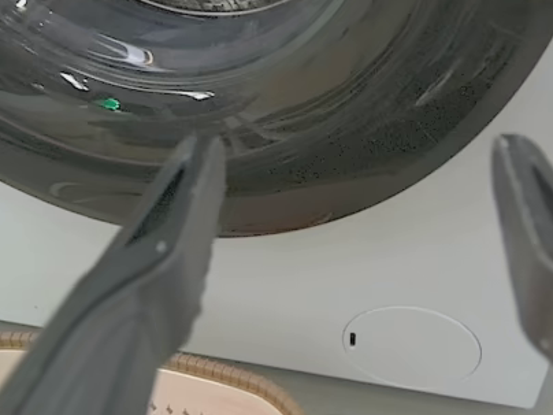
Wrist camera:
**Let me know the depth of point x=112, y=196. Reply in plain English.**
0.477 meters, roughly.

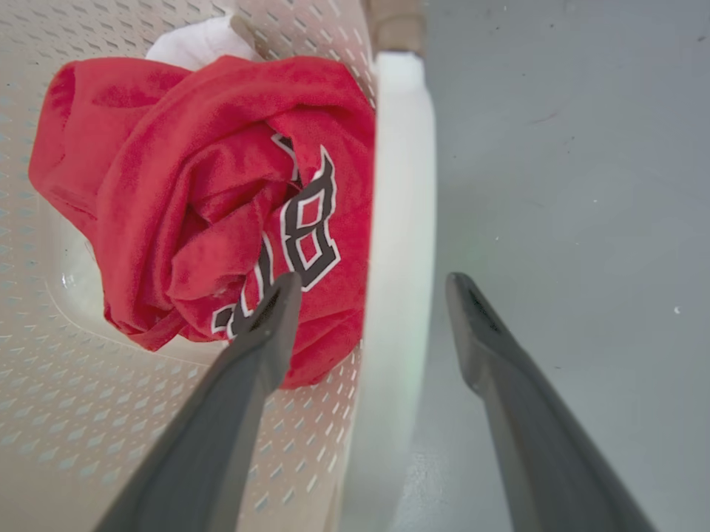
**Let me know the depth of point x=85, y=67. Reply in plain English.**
0.163 meters, roughly.

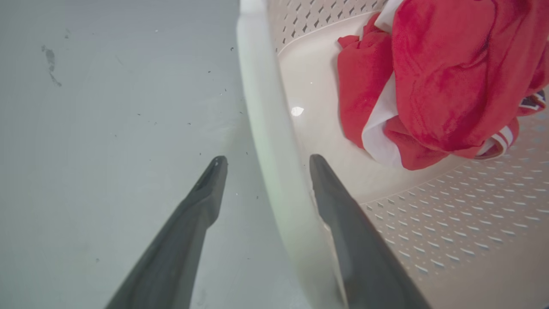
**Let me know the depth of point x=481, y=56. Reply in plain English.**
0.155 meters, roughly.

